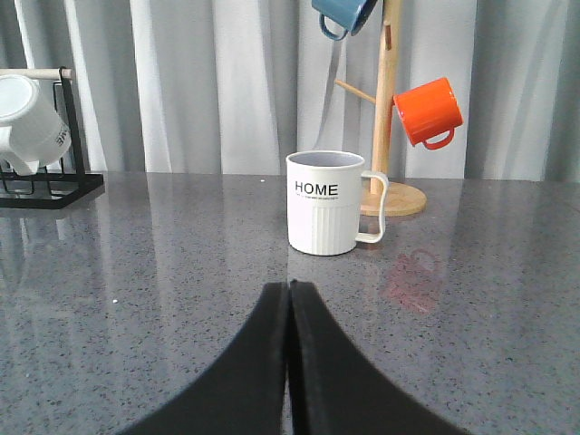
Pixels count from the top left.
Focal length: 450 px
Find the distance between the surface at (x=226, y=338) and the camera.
33.8 cm
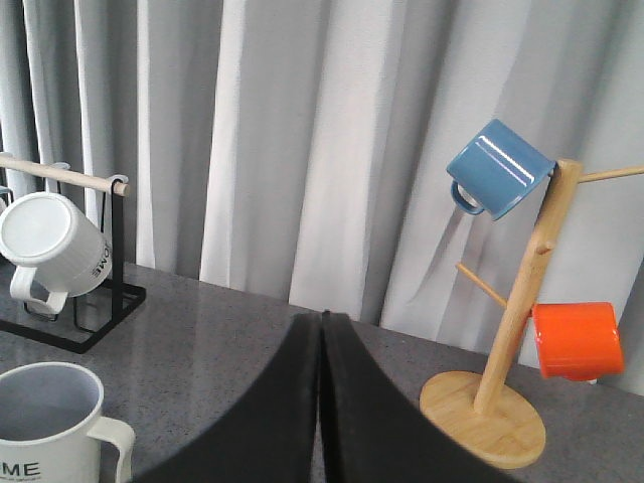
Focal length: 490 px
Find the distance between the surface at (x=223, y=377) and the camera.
53.8 cm
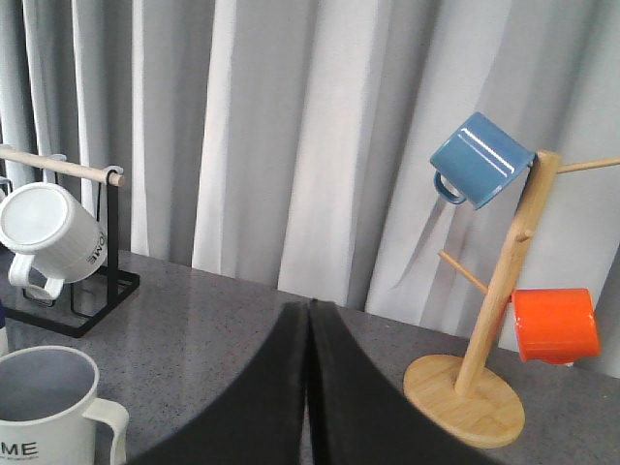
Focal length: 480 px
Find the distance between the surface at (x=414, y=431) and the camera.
6.3 cm
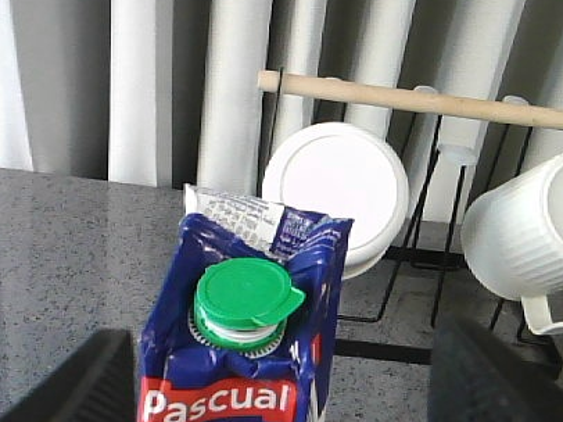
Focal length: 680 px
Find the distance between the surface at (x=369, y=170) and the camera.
39.0 cm
